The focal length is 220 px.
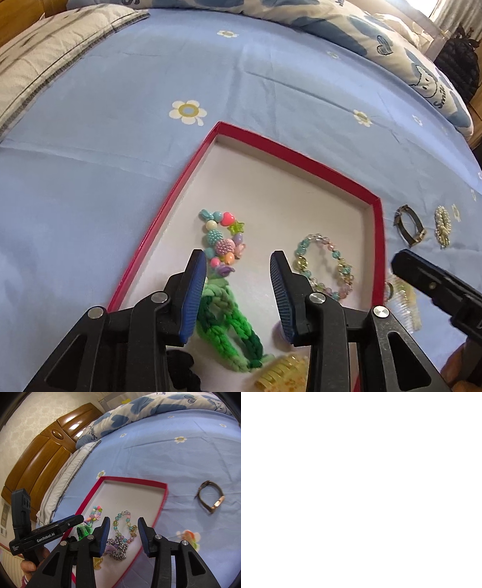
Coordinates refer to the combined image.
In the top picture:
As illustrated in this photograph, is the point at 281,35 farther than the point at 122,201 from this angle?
Yes

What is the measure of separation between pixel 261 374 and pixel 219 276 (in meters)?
0.089

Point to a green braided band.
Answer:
(228, 319)

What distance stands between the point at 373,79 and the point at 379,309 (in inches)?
27.68

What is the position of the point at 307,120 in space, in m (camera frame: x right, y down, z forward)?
(0.097, -0.111, 0.301)

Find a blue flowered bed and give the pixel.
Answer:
(106, 151)

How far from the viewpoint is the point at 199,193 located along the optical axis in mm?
201

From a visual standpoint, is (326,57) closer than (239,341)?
No

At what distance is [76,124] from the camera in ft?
0.672

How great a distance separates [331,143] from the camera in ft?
0.951

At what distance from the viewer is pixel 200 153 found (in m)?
0.200

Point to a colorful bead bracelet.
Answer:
(225, 240)

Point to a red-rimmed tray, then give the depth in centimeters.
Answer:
(378, 216), 21.9 centimeters

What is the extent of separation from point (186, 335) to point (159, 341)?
0.49 inches

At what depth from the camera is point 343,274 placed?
18.5cm

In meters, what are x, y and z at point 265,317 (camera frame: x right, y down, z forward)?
(0.020, 0.097, 0.157)

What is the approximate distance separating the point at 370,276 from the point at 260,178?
158 millimetres

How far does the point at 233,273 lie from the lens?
171 mm

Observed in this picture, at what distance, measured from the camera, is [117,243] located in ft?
0.516

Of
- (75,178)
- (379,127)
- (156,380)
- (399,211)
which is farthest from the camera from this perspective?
(379,127)

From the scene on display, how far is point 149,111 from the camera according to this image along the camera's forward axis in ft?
0.783
